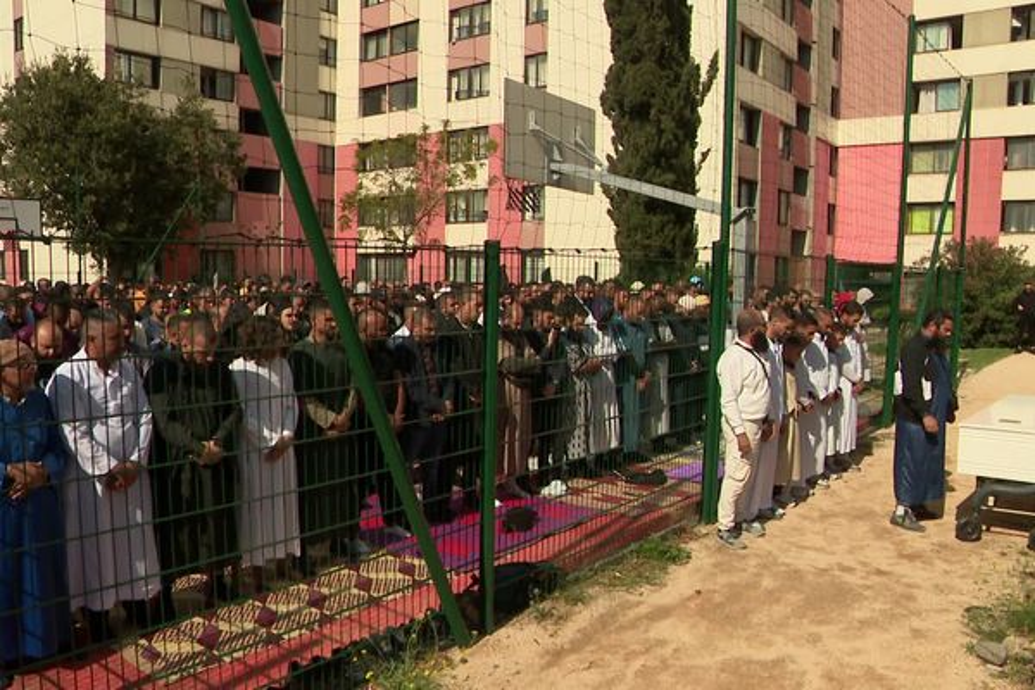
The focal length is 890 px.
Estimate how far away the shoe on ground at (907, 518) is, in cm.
700.0
